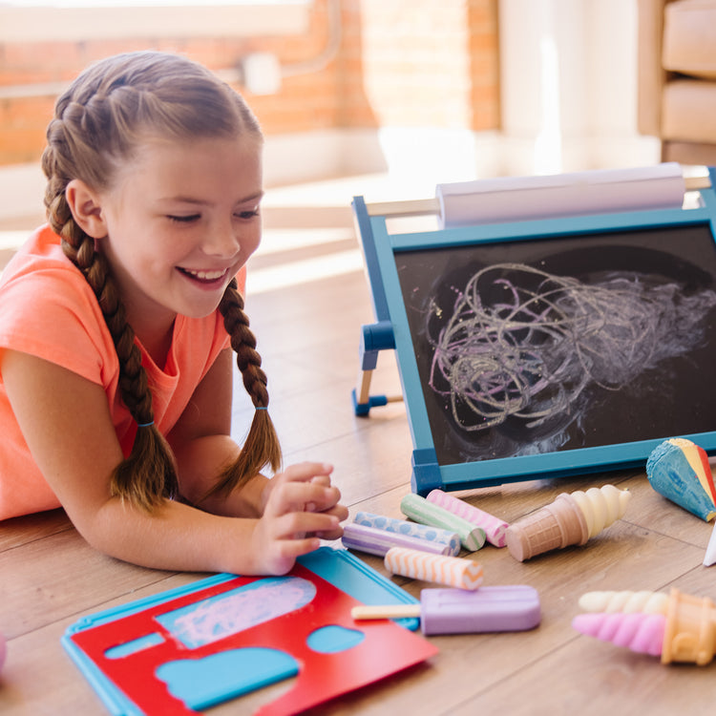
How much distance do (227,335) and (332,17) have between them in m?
2.91

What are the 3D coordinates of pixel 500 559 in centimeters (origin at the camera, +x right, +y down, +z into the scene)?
(14, 20, 91)

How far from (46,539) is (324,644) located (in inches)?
16.2

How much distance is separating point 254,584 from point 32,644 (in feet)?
0.67

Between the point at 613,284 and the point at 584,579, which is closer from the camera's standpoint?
the point at 584,579

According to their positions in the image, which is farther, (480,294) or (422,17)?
(422,17)

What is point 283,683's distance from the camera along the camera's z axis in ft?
2.38

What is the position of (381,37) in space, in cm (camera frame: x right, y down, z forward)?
(9, -125, 353)

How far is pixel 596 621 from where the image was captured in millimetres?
733

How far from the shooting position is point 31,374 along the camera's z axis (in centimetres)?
87

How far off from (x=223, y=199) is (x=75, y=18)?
8.36 feet

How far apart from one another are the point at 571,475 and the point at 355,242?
1566mm

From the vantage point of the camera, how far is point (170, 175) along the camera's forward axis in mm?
850

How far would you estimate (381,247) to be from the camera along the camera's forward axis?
3.82 feet

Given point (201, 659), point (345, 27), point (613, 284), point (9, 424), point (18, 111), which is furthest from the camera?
point (345, 27)

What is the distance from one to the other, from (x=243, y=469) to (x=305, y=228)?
5.83 feet

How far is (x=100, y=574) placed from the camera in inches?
36.6

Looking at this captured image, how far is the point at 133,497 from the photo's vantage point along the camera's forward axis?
35.2 inches

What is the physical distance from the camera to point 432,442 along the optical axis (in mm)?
1036

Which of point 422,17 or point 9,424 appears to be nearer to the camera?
point 9,424

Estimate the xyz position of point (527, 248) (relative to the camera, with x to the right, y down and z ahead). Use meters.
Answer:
(0.22, -0.14, 1.19)

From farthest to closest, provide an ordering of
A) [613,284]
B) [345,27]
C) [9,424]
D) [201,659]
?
1. [345,27]
2. [613,284]
3. [9,424]
4. [201,659]

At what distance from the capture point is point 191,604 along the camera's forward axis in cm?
83
